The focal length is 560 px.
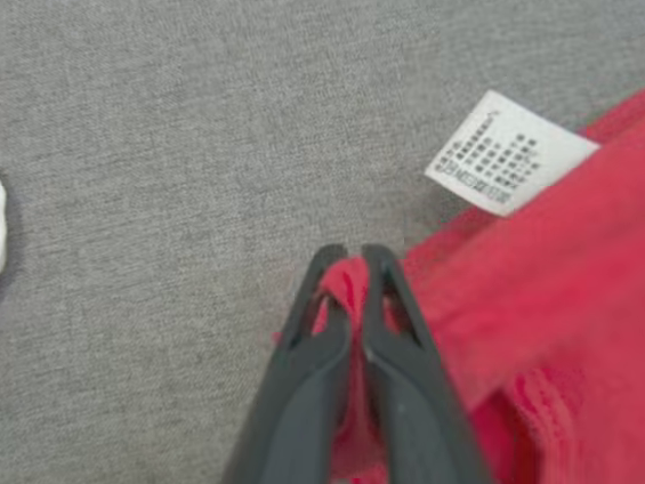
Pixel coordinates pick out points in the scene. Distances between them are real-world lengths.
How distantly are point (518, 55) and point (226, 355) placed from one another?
0.124 meters

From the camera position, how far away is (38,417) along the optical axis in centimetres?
15.2

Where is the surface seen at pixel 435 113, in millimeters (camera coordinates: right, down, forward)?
(34, -38, 164)

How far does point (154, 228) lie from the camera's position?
158mm

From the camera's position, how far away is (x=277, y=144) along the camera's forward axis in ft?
0.533

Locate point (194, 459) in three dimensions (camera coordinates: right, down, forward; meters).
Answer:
(-0.032, 0.055, 0.151)

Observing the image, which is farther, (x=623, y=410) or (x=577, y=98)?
(x=577, y=98)

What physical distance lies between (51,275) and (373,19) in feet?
0.386

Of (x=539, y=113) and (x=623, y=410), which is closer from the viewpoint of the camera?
(x=623, y=410)

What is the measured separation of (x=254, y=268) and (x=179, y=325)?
2.4 centimetres

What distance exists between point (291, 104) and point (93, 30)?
6.5 centimetres

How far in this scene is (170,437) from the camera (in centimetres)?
15.2

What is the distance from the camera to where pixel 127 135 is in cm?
16.3

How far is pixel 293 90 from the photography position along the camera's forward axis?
0.166m

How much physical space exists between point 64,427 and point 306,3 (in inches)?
5.36

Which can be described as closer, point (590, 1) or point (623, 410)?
point (623, 410)

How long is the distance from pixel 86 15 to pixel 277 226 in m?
0.090

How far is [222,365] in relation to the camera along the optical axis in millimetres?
154

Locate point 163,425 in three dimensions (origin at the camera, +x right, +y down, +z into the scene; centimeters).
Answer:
(-4.0, 4.6, 15.2)

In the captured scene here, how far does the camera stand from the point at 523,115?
128 millimetres

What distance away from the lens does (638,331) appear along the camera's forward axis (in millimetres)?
149
